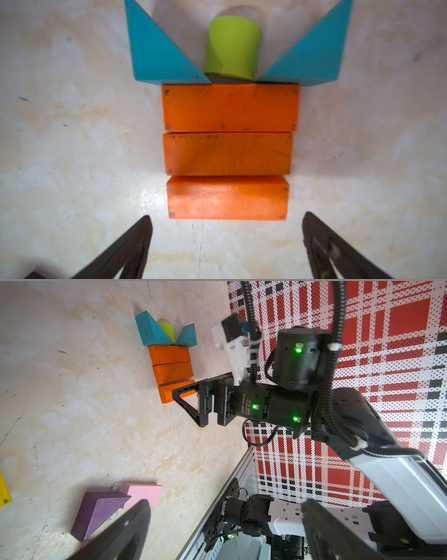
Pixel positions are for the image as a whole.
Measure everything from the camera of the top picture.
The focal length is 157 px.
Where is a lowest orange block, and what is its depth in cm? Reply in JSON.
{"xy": [227, 197], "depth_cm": 11.1}
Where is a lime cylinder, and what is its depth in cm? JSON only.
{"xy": [233, 47], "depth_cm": 9.4}
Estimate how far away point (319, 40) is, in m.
0.08
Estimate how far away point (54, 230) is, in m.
0.14
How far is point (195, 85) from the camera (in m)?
0.10
